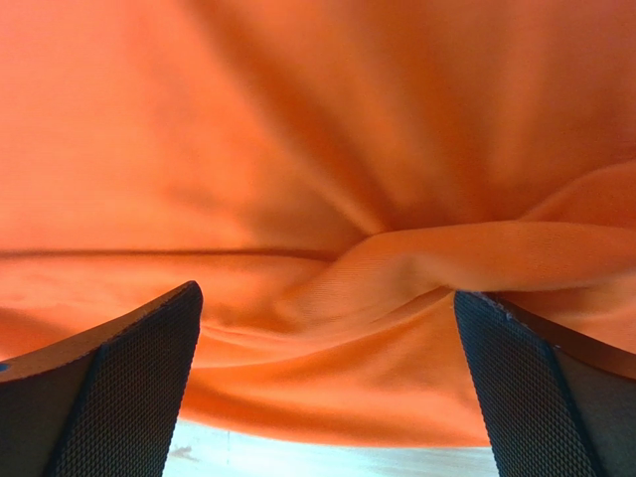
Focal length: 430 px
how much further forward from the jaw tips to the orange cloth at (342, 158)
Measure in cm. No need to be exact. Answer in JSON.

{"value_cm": 3}

